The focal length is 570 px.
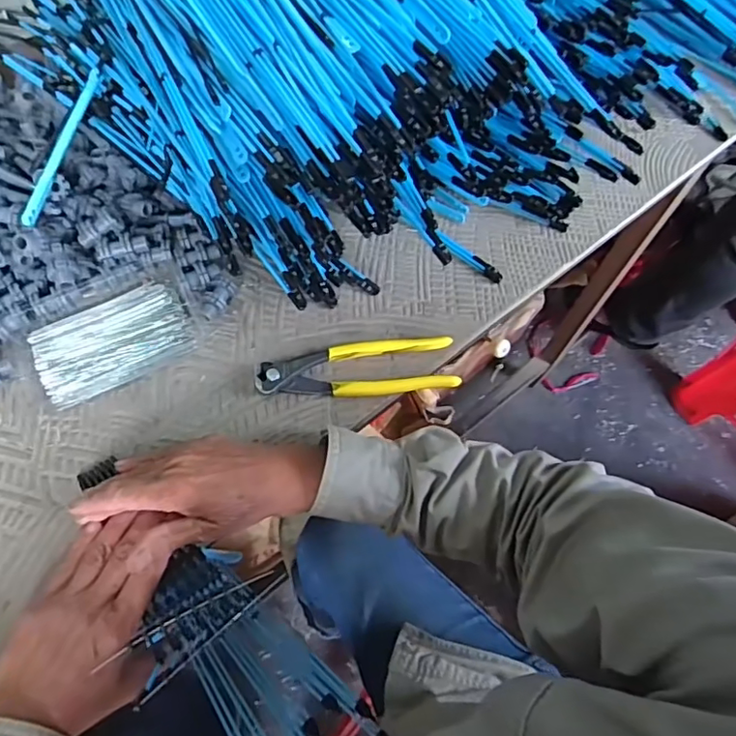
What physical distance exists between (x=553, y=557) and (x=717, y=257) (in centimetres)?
76.7

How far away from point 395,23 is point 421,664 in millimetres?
550

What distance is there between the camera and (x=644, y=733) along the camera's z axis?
0.675 ft

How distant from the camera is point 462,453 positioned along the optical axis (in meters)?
0.41

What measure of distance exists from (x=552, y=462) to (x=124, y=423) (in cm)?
33.3

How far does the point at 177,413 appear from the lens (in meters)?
0.46

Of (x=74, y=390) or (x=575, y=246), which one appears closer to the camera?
(x=74, y=390)

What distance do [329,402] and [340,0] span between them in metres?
0.30

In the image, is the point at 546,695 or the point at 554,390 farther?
the point at 554,390

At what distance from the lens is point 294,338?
1.618ft

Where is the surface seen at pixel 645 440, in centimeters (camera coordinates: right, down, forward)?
(60.2, 15.8, 124.0)

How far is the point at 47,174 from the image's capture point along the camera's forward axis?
1.560 ft

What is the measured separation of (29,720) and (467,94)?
51.4 centimetres

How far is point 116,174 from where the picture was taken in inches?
20.51

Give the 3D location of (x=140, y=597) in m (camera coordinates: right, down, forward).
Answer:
(-0.153, 0.154, 0.382)

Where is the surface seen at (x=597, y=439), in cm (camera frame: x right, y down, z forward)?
(49.8, 15.6, 124.2)

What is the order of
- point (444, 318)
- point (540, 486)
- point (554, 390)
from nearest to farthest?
point (540, 486) → point (444, 318) → point (554, 390)

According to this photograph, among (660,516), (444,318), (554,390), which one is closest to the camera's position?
(660,516)

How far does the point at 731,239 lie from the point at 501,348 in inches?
15.58

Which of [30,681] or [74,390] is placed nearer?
[30,681]

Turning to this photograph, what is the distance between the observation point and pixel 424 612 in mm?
573

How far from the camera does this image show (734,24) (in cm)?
65.9

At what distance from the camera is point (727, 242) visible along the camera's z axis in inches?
35.03
